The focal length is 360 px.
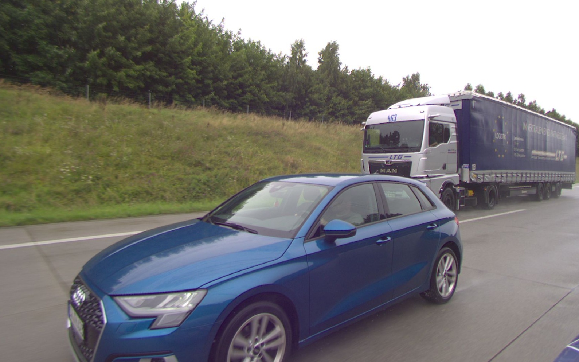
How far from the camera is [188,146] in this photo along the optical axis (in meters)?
20.0

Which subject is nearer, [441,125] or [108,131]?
[441,125]

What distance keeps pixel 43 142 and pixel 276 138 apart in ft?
49.2

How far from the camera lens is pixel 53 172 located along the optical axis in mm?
13890

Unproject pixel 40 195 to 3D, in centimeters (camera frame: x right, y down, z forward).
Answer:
(-859, 47, 1246)

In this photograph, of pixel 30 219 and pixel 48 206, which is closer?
pixel 30 219

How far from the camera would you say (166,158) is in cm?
1852

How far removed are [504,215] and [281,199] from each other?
10.1 m

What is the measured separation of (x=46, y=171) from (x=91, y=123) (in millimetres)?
5853

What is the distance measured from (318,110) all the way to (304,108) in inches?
383

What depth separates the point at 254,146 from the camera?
24485 mm

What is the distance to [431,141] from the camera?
35.0 ft

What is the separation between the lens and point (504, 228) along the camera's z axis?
893 centimetres

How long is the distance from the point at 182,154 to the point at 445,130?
43.0ft

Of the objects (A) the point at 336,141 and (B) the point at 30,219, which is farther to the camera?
(A) the point at 336,141

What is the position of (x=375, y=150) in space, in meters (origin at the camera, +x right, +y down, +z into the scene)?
(2.89, -0.99, 12.09)

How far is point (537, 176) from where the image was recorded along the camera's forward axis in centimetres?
1693

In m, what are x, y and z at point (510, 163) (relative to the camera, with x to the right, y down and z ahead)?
(8.87, -0.70, 14.54)

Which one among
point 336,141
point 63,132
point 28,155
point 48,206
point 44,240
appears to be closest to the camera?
point 44,240

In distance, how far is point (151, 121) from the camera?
22200mm

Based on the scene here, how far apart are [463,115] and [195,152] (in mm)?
13334

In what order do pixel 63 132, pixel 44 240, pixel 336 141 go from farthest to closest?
1. pixel 336 141
2. pixel 63 132
3. pixel 44 240

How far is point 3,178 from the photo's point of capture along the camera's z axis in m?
12.6
